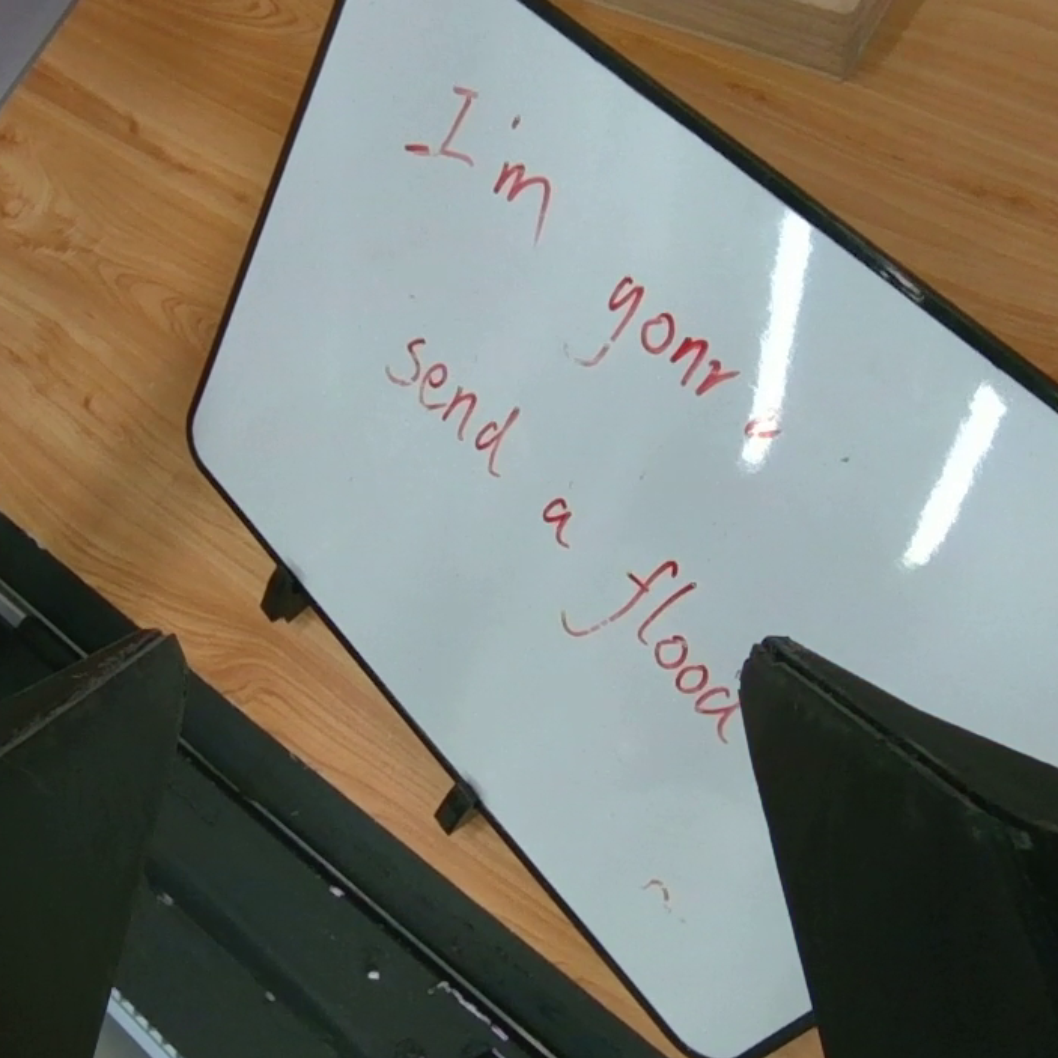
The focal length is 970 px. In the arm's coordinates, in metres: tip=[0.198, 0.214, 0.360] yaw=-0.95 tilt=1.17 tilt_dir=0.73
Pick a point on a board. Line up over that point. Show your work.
Board: pixel (608, 434)
Spot straight below the gripper: (628, 748)
Gap right in the picture ≈ 0.004 m
Gap up in the picture ≈ 0.114 m
Picture right, in the arm's axes = (cos(yaw), sin(yaw)) = (cos(-0.95), sin(-0.95)) = (0.582, -0.813)
Picture up, in the arm's axes = (-sin(yaw), cos(yaw)) = (0.813, 0.582)
Move = gap right * picture right + gap up * picture up = 0.004 * (0.582, -0.813) + 0.114 * (0.813, 0.582) = (0.095, 0.063) m
Goal = tip + move = (0.198, 0.214) + (0.095, 0.063) = (0.293, 0.277) m
Length of the move = sqrt(0.095^2 + 0.063^2) = 0.114 m
Lined up to begin with (within 0.02 m)? 0.114 >= 0.02, so no
